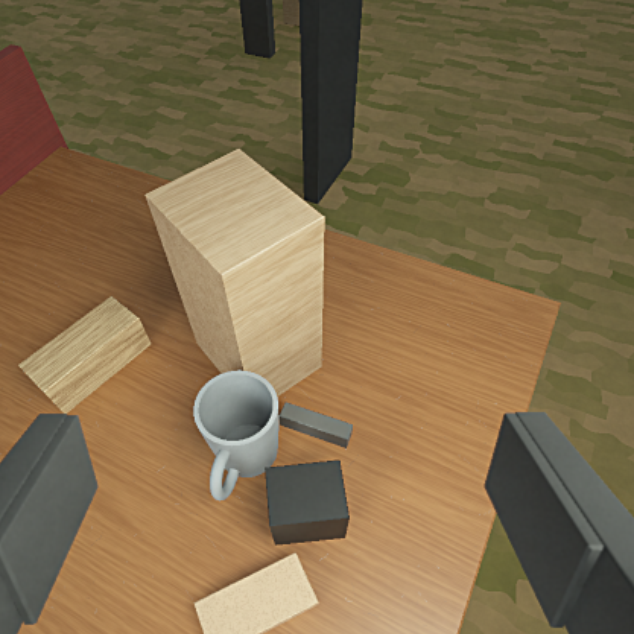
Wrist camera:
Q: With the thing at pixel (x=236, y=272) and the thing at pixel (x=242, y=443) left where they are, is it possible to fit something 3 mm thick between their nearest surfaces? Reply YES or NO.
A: YES
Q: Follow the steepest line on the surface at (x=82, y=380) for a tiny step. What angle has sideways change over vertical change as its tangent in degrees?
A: 0 degrees
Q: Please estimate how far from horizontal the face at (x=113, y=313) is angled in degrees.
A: 0 degrees
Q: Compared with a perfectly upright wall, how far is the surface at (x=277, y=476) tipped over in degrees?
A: 90 degrees
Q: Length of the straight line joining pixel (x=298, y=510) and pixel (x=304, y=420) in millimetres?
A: 107 mm
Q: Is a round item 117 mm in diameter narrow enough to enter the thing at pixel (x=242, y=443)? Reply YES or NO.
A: NO
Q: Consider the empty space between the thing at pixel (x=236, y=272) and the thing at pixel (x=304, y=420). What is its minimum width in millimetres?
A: 20 mm
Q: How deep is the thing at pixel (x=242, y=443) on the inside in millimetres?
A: 86 mm
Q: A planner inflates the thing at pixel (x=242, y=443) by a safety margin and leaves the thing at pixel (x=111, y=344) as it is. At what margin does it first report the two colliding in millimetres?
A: 140 mm
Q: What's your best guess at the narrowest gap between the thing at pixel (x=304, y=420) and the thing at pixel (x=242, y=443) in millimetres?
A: 9 mm
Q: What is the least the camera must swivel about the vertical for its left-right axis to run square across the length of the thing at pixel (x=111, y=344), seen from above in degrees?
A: 40 degrees
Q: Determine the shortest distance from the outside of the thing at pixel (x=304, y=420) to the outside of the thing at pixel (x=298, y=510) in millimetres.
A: 38 mm
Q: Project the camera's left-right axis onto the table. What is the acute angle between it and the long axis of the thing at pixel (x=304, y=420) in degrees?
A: 20 degrees
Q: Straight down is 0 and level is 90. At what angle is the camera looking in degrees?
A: 39 degrees
